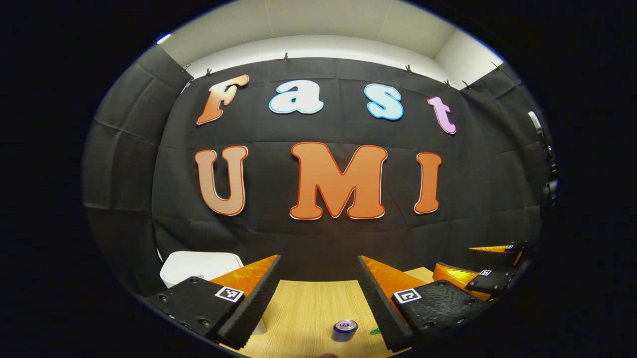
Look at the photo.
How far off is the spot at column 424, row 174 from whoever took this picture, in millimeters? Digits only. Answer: 612
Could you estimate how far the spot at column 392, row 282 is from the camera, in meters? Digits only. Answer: 0.083
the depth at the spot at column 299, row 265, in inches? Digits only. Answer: 25.2
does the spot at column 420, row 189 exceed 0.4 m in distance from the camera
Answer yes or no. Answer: Yes.
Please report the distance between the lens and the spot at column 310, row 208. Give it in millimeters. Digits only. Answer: 633
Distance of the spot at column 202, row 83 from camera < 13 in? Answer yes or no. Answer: No.
